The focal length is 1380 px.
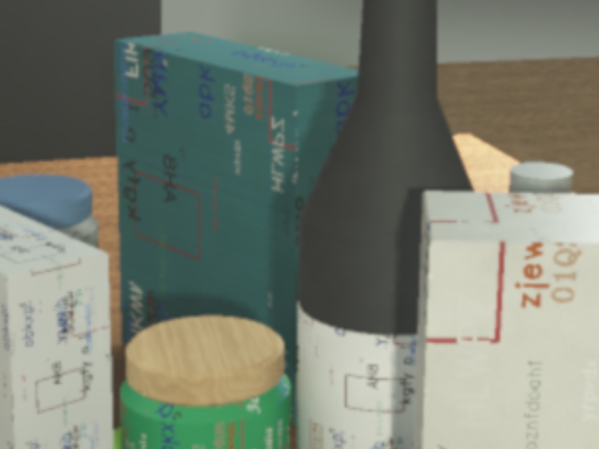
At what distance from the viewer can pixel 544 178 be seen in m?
0.636

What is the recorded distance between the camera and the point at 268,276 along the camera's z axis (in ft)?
2.598

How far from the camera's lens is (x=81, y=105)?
7.948 ft

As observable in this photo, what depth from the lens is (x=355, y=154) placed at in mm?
535

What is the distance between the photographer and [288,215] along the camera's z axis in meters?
0.768

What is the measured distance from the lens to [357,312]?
0.536 meters

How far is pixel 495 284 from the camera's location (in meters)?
0.428

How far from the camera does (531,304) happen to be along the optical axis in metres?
0.430

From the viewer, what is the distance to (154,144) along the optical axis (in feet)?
2.793
